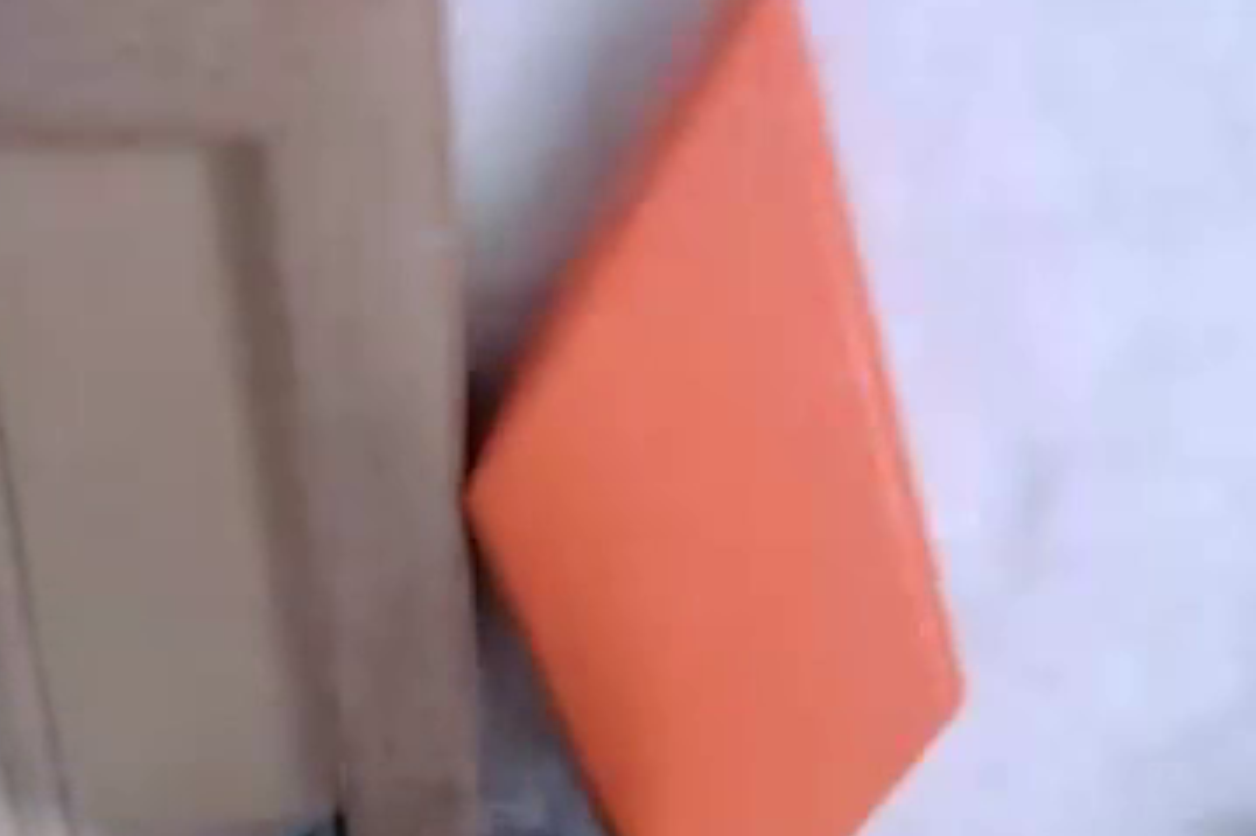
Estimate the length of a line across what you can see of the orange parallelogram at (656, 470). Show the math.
Real size ~ 2.5 cm
Edges: (468, 516), (897, 412)
Apparent size = sqrt((897 - 468)**2 + (516 - 412)**2) = 441 px
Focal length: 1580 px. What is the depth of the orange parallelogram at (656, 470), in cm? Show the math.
Depth = focal length * real size / apparent size = 1580 * 2.5 / 441 = 9.0 cm
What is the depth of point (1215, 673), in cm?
10.1
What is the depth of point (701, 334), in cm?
8.4
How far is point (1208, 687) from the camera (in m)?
0.102
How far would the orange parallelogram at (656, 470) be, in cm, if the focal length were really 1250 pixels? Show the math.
Depth = focal length * real size / apparent size = 1250 * 2.5 / 441 = 7.1 cm
